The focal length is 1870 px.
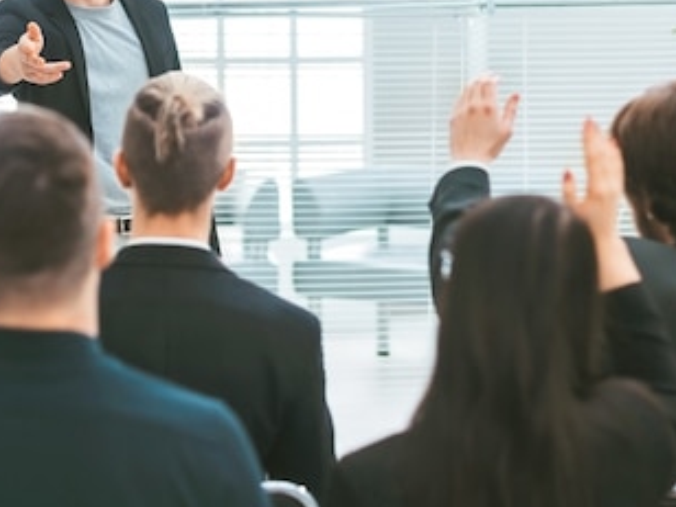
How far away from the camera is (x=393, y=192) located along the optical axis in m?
5.67

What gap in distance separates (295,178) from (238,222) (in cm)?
22

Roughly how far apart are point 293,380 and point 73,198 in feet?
2.68

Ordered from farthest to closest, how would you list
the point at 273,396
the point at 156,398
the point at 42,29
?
the point at 42,29 > the point at 273,396 > the point at 156,398

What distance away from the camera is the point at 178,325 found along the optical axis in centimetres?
285

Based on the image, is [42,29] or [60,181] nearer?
[60,181]

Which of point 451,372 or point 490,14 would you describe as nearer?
point 451,372

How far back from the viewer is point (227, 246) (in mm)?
5647

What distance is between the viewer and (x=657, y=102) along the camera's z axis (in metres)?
3.14

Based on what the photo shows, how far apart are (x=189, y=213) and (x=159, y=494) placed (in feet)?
3.33

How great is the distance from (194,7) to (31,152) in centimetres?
338

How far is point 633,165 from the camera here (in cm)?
315

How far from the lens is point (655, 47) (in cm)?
567

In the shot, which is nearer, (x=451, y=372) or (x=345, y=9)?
(x=451, y=372)

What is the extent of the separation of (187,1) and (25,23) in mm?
947

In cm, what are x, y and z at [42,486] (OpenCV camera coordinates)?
(-32, 25, 203)

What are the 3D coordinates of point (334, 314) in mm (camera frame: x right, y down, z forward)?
(-10, 186, 5690)

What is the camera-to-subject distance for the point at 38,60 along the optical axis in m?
4.23

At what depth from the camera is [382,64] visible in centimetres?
562

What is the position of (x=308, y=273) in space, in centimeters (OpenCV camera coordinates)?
(-9, 6, 566)

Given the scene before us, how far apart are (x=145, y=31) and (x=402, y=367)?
1.53 m

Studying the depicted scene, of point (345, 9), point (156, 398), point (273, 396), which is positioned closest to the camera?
point (156, 398)

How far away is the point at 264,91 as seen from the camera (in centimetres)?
559
